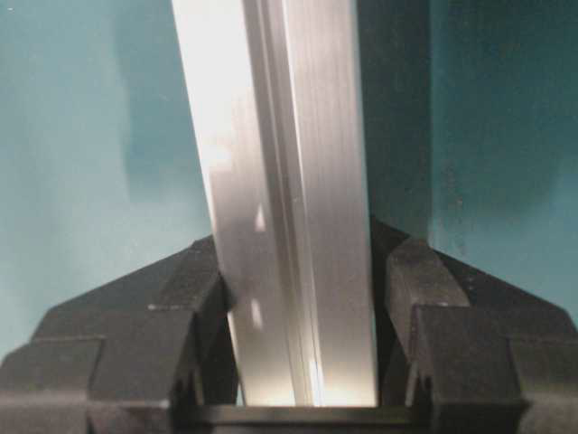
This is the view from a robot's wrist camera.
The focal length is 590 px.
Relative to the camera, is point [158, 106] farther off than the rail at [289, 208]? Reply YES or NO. YES
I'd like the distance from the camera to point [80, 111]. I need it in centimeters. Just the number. 15.8
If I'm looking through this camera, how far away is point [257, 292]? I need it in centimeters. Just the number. 11.7
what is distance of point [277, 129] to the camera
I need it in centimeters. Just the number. 10.8
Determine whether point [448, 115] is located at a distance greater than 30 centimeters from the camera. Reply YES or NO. NO
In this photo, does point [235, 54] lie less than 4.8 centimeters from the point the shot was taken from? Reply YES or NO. NO
